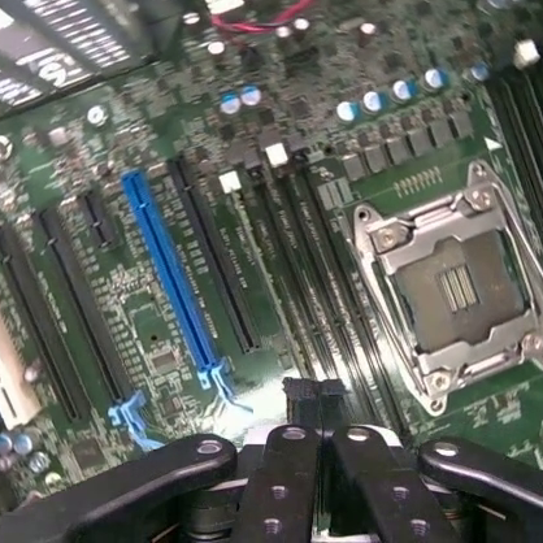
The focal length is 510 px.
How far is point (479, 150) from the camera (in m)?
0.234
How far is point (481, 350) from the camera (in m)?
0.233
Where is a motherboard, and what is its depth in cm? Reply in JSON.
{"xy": [368, 195], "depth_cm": 23.2}
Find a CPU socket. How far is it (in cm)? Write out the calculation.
Location: (460, 289)
Edges: (424, 205), (497, 372)
Span in pixels = sqrt((497 - 424)**2 + (372 - 205)**2) = 182 px
Physical span ~ 8.4 cm
Depth = focal length * physical span / span in pixels = 510 * 8.4 / 182 = 23.5 cm
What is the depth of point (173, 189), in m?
0.227
